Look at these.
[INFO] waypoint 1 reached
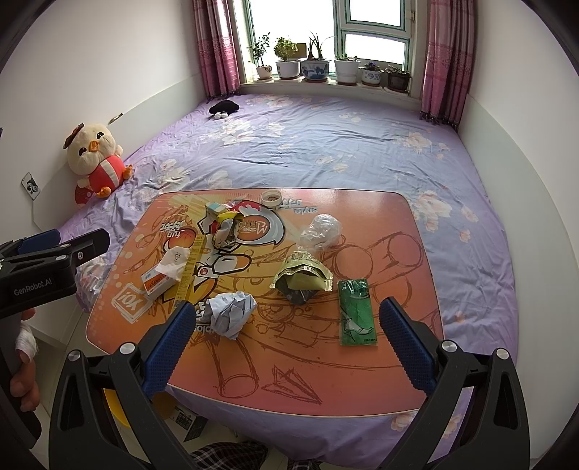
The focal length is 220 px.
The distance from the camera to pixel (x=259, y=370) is 22.6 cm.
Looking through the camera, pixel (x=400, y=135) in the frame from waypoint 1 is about 109.5 cm away.
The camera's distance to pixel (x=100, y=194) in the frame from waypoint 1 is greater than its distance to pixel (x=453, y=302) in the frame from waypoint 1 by 37.2 cm.
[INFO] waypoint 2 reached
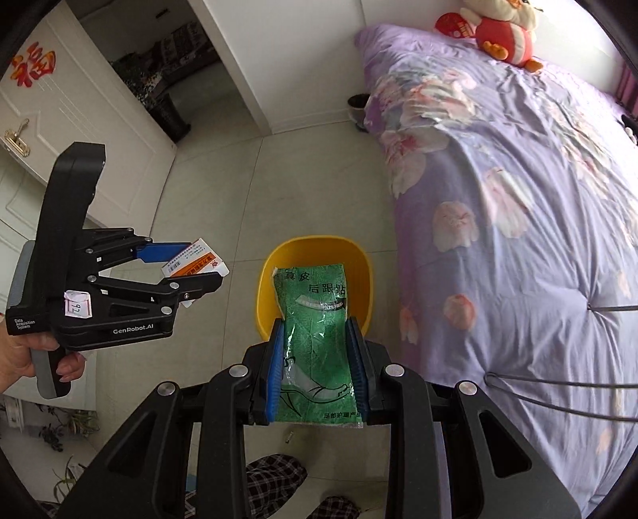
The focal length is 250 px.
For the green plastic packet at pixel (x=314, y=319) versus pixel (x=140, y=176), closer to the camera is the green plastic packet at pixel (x=314, y=319).
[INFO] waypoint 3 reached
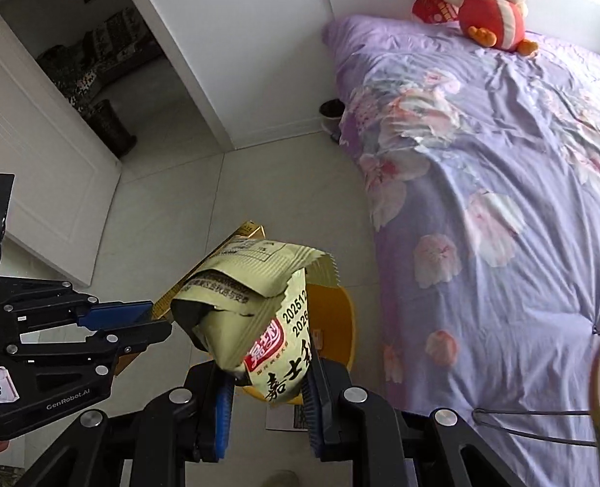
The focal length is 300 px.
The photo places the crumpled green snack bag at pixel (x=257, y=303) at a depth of 7.7 cm.
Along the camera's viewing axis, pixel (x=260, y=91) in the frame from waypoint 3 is 115.8 cm out.
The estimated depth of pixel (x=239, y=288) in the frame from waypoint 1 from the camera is 30.1 cm.
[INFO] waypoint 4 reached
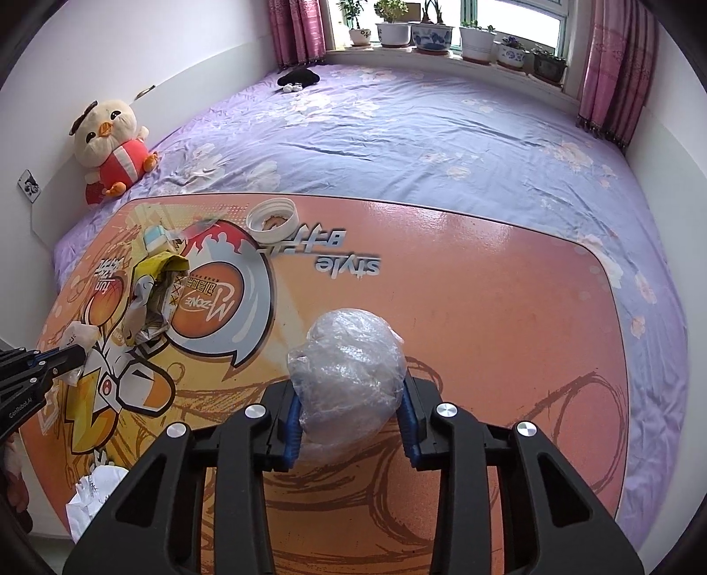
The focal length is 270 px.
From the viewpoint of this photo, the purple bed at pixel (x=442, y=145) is 70.1 cm away.
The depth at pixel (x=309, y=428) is 8.3 cm.
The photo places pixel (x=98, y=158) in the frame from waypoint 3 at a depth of 144.5 cm.
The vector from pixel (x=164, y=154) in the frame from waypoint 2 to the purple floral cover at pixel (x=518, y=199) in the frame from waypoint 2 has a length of 189.4 cm.
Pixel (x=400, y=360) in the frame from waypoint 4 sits 8.9 cm from the camera.
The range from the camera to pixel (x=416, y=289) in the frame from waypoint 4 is 15.3 cm.
